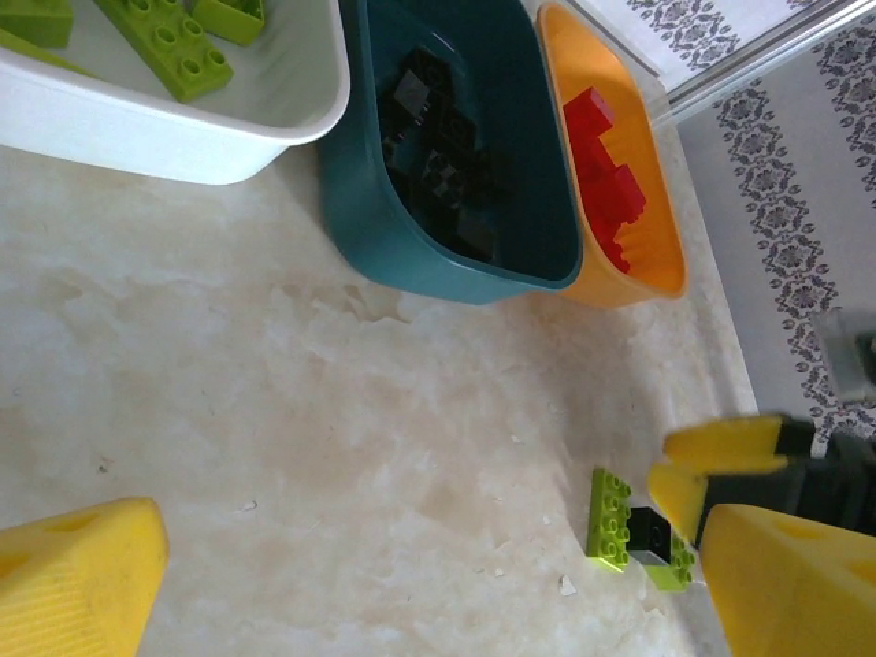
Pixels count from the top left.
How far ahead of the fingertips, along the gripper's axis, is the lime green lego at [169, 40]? About 8.1 inches
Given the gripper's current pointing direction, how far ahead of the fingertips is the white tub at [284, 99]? About 8.6 inches
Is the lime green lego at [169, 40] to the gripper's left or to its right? Left
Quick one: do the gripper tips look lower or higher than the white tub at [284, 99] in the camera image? Lower
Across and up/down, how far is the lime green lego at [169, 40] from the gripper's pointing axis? Left: 4.7 inches, up: 3.4 inches
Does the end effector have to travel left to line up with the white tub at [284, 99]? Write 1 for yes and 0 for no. 1
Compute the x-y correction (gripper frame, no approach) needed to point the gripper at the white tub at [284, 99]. Left: 2.9 inches, up: 2.3 inches
